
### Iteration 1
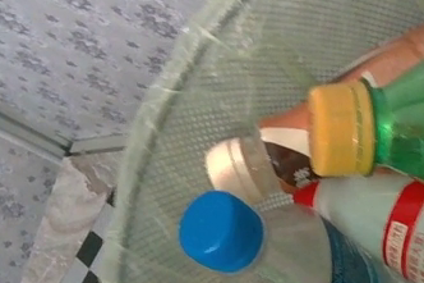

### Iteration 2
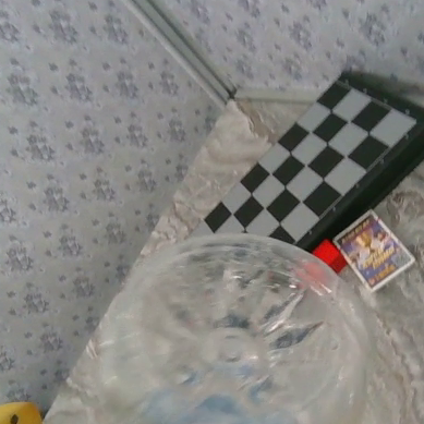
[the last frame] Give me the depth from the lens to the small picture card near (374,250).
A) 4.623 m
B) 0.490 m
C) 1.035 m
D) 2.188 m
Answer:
B
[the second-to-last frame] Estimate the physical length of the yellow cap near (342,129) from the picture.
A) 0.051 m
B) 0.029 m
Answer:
B
